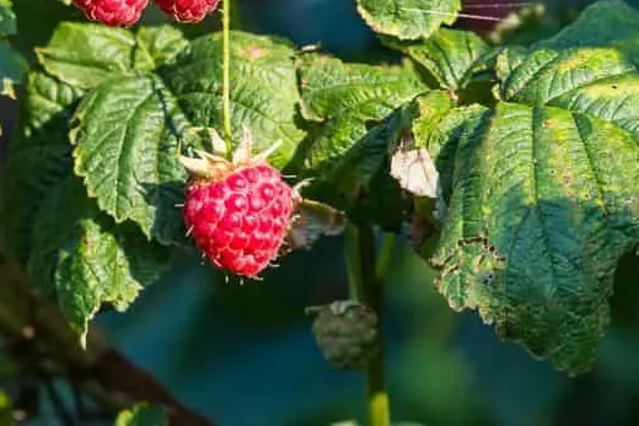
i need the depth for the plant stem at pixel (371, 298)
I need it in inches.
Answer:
approximately 18 in
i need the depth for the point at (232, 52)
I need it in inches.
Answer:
approximately 17 in
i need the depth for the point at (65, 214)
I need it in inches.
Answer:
approximately 17 in
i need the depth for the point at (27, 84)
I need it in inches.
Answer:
approximately 17 in
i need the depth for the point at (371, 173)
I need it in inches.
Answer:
approximately 16 in
